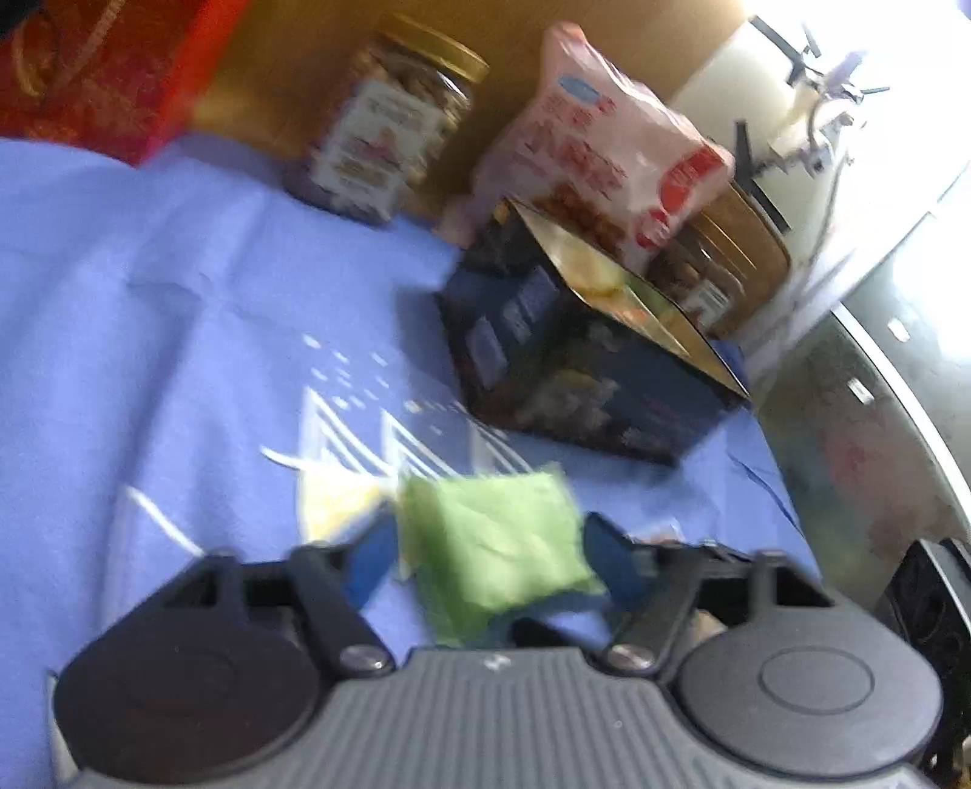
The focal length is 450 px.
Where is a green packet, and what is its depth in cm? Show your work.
Pixel: (487, 546)
Edge pixels: (468, 477), (517, 607)
Apparent size = √((517 - 468)² + (607 - 477)²) = 139 px
True size ≈ 5.2 cm
Distance from the camera = focal length × true size / apparent size = 450 × 5.2 / 139 = 16.8 cm
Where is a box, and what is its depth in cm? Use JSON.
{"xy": [564, 346], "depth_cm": 20.8}
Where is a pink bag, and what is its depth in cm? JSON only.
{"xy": [595, 152], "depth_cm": 33.8}
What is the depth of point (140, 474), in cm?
10.4
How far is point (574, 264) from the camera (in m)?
0.322
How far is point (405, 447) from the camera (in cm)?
19.4
